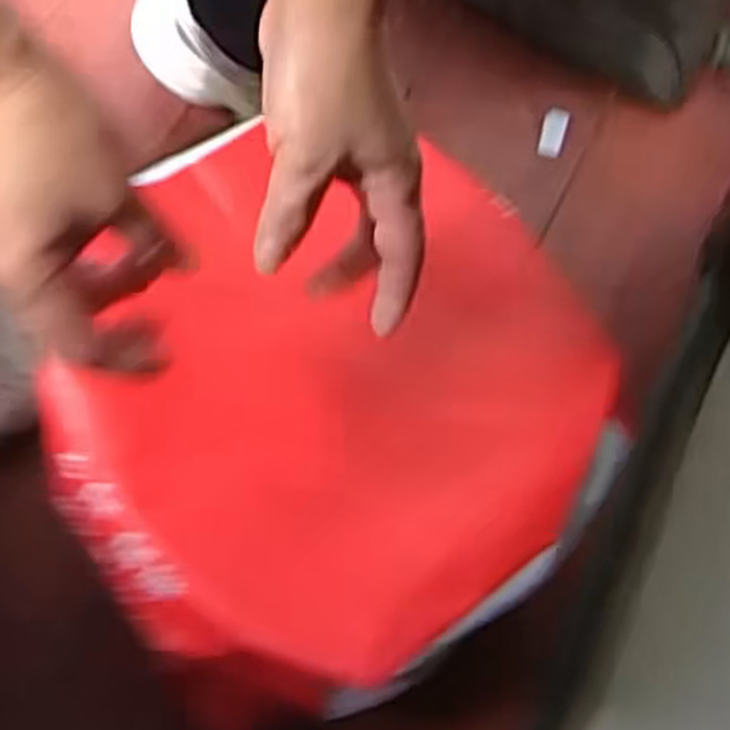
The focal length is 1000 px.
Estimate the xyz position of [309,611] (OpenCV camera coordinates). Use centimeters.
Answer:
(-2.7, 11.4, 47.0)

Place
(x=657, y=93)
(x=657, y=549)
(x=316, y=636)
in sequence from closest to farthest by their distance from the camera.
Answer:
(x=316, y=636) → (x=657, y=549) → (x=657, y=93)

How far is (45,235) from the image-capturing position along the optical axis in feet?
1.029

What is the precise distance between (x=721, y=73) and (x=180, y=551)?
2.015 ft

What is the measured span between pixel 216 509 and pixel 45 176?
0.223 m

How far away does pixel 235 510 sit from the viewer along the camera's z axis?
488 mm

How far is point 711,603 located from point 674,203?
0.300 meters

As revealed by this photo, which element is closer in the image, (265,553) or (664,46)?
(265,553)

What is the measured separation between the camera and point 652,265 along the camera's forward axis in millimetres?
784

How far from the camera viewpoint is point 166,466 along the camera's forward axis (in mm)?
495

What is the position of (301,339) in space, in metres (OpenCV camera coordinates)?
(-0.036, -0.014, 0.549)

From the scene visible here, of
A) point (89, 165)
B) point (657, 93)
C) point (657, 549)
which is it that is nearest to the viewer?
point (89, 165)

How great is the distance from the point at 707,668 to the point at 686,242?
309 millimetres

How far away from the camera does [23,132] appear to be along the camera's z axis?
30.4cm

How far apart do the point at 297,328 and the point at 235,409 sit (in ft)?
0.200

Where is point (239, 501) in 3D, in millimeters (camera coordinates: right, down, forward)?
(-62, 66, 491)

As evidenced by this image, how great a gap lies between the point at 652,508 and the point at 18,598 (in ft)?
1.433

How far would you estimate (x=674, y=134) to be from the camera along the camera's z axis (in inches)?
31.91

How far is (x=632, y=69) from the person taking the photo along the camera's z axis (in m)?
0.822

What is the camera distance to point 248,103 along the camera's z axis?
28.89 inches

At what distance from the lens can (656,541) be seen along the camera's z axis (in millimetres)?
729

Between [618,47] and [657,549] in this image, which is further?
[618,47]

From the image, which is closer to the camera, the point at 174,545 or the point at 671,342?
the point at 174,545
